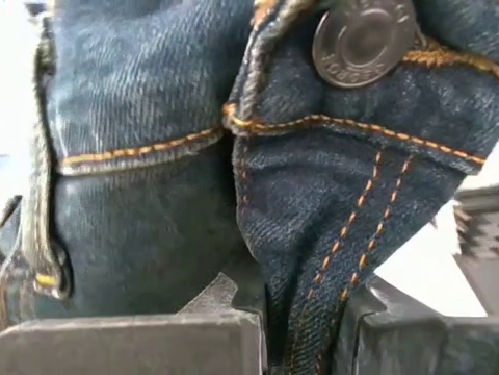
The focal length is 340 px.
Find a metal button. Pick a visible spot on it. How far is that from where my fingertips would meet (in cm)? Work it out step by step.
Where the fingertips would meet: pixel (289, 249), depth ≈ 11.0 cm
Metal button: pixel (364, 35), depth ≈ 6.5 cm
Forward = object depth - fingertip depth = 6.5 - 11.0 = -4.5 cm
Right of the fingertips ≈ 1.1 cm
Down from the fingertips ≈ -4.9 cm
Straight-line distance = √(forward² + right² + down²) = √((-4.5)² + 1.1² + (-4.9)²) = 6.7 cm
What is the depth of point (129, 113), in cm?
7.1
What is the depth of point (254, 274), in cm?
7.4
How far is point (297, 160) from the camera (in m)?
0.07
